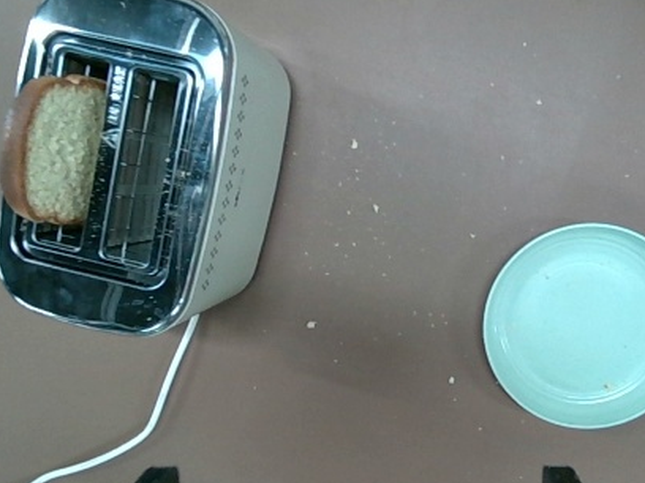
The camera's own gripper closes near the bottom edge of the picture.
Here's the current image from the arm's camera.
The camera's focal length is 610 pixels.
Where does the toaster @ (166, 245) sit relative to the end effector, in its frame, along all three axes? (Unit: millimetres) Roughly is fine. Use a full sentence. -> Reaching the toaster means the fingers travel 157 millimeters to the left, 40 millimeters up and 274 millimeters forward.
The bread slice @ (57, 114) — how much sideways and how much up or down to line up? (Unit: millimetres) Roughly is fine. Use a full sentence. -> Pointing the fingers straight at the bread slice @ (57, 114) calls for a shift of 222 millimeters to the left and 131 millimeters up.
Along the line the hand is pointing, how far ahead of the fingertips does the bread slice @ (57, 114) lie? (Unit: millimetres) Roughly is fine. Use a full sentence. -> The approach-axis offset between the TCP and the bread slice @ (57, 114) is 258 millimeters.
